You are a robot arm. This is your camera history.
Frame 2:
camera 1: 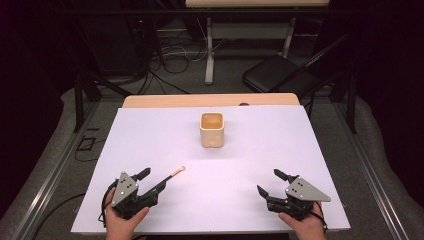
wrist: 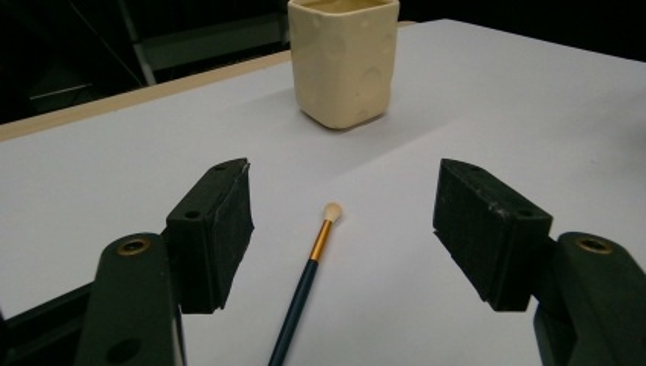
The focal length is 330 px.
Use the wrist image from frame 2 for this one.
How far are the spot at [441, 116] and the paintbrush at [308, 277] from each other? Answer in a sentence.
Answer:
It comes to 24.0 centimetres.
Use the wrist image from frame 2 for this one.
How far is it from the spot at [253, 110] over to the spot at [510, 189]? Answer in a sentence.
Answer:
I get 33.0 centimetres.
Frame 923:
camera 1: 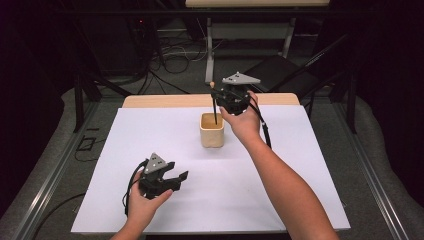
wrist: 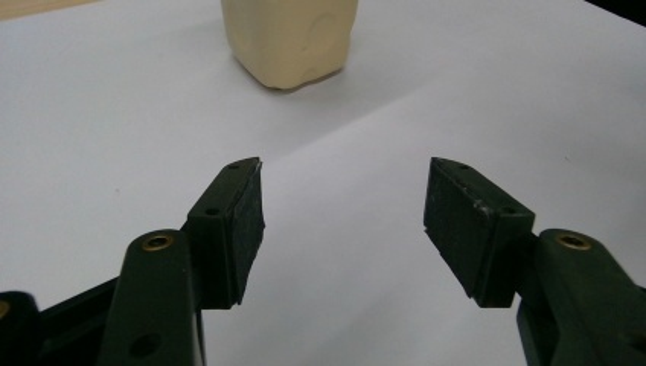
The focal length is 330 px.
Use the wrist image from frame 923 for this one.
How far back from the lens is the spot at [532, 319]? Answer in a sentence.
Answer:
It's roughly 7.1 centimetres from the lens.
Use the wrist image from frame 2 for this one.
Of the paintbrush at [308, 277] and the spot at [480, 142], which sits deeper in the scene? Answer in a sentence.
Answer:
The spot at [480, 142] is deeper.
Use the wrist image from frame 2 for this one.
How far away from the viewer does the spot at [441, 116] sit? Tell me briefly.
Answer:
Roughly 35.1 centimetres from the viewpoint.
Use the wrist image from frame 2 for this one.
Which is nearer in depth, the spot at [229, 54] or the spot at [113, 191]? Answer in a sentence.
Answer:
The spot at [113, 191] is the nearer one.
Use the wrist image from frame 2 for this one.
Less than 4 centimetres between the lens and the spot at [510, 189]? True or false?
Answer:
False
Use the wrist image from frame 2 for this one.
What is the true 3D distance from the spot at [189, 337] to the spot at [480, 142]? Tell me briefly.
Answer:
About 28.6 centimetres, straight-line.
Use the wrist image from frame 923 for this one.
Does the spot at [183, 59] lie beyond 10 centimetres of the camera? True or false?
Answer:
True
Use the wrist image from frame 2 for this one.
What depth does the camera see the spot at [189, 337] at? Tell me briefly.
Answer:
Approximately 17.7 centimetres.
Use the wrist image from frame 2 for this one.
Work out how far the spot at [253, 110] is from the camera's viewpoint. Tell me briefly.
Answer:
Maybe 37.7 centimetres.
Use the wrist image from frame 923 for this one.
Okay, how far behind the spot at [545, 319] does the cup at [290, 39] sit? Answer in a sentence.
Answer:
The gap is 15.1 centimetres.
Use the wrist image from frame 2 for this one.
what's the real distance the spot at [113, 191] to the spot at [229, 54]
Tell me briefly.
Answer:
160.9 centimetres or so.
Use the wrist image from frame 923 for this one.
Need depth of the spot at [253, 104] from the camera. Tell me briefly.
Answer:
Roughly 25.2 centimetres from the viewpoint.
